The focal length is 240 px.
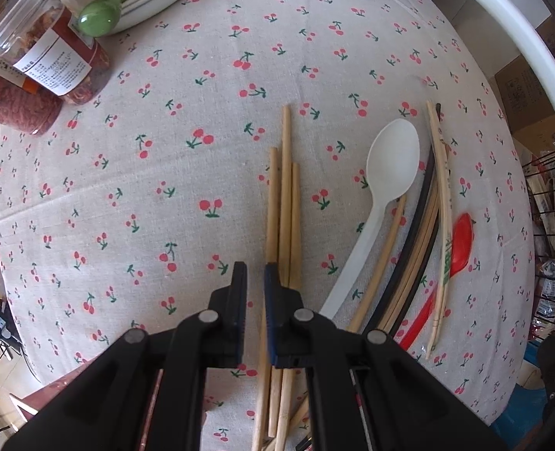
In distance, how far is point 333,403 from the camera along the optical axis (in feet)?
0.15

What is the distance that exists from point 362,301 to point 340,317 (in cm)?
1.7

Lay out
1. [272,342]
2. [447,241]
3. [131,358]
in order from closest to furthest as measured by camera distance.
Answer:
[131,358], [272,342], [447,241]

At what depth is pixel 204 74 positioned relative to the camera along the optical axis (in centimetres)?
13.7

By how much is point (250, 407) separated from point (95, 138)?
0.23 m

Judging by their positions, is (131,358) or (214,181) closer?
(131,358)

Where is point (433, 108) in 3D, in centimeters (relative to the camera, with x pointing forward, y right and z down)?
(13.4, 11.9, -8.3)

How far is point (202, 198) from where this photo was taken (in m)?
0.14

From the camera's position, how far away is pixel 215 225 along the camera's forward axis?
13.8 cm

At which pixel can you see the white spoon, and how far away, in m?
(393,168), 0.135 m

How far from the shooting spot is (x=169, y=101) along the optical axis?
136 mm

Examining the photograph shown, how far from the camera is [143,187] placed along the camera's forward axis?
0.444 ft

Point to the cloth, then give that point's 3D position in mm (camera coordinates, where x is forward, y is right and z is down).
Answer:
(149, 160), at (136, -83, -42)

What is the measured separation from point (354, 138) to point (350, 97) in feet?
0.10

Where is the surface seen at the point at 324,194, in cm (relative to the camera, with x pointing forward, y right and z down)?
(14.1, 2.8, -1.8)

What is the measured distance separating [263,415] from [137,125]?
8.80 inches

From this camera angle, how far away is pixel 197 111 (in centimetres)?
13.7

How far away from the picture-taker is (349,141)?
141 mm

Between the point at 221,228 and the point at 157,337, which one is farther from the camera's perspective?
the point at 221,228
